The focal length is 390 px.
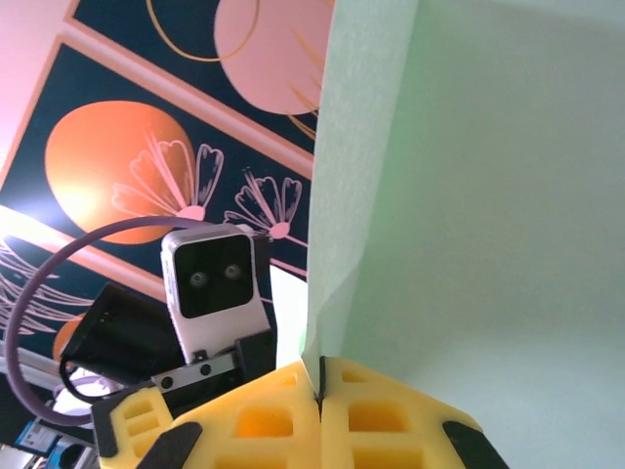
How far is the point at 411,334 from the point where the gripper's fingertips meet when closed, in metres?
0.091

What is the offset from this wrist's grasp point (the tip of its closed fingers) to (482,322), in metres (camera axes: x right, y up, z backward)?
(0.077, -0.004, -0.084)

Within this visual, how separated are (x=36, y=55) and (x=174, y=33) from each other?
23.0cm

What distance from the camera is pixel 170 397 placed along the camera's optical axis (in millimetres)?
198

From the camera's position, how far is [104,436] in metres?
0.139

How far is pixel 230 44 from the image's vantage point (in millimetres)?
673

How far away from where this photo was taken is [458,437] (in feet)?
0.191

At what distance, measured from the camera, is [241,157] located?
28.24 inches

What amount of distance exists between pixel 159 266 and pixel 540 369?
702 mm

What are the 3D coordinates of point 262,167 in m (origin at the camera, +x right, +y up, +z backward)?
(-0.094, 0.134, -0.726)

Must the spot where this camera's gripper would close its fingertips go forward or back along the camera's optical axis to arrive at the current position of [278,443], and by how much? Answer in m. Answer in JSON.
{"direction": "back", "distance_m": 0.034}

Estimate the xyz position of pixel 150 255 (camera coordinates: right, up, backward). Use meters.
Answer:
(-0.313, -0.033, -0.746)

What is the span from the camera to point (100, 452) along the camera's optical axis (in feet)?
0.433

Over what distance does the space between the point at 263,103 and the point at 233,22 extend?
0.141m

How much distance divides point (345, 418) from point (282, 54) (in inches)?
28.51

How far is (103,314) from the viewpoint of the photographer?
241 millimetres

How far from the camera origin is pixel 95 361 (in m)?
0.241

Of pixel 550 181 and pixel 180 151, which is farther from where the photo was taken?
pixel 180 151

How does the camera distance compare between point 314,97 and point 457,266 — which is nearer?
point 457,266

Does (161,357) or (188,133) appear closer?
(161,357)

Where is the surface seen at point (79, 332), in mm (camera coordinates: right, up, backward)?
(-142, -58, -234)

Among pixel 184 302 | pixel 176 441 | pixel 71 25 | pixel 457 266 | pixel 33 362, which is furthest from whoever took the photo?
pixel 33 362

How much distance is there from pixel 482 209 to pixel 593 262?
0.057 meters

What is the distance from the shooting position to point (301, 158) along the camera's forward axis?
2.402 ft

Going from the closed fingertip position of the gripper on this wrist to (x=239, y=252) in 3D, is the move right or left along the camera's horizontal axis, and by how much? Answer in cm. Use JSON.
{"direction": "left", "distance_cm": 4.1}

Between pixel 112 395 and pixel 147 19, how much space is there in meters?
0.680

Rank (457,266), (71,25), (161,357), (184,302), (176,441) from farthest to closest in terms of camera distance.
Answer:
(71,25) > (161,357) > (184,302) > (457,266) > (176,441)
